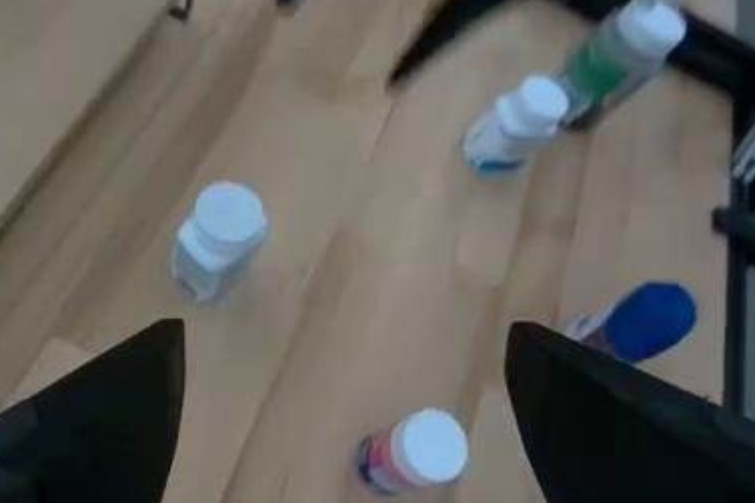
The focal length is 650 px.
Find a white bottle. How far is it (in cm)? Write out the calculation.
Pixel: (225, 229)
Edges: (185, 222), (249, 260)
Span in pixels = √((249 − 185)² + (260 − 222)²) = 74 px
Physical span ≈ 4.4 cm
Distance from the camera = focal length × physical span / span in pixels = 650 × 4.4 / 74 = 38.6 cm
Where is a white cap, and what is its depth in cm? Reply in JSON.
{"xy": [651, 25], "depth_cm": 52.6}
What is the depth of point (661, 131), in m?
0.647
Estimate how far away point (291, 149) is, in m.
0.506
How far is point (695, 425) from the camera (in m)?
0.070
